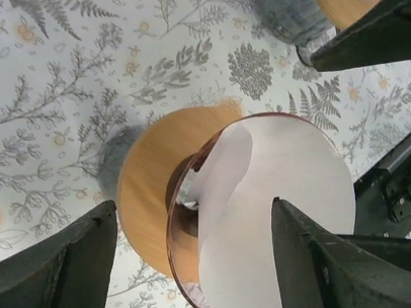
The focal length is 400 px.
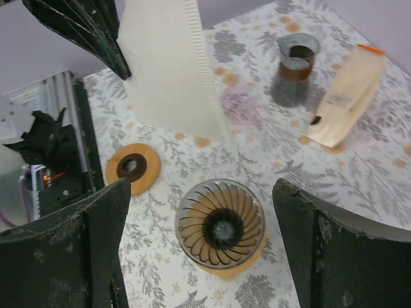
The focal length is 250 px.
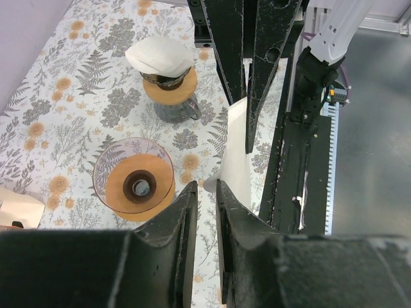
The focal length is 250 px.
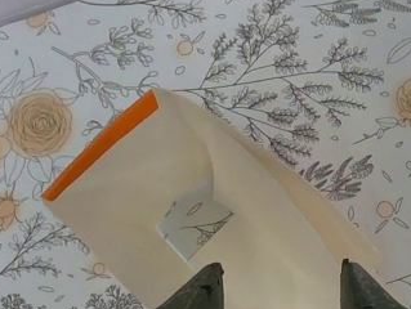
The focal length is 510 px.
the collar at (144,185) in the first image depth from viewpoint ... 25 cm.
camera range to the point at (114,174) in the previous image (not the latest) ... 44 cm.
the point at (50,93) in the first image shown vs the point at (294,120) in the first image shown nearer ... The point at (294,120) in the first image shown.
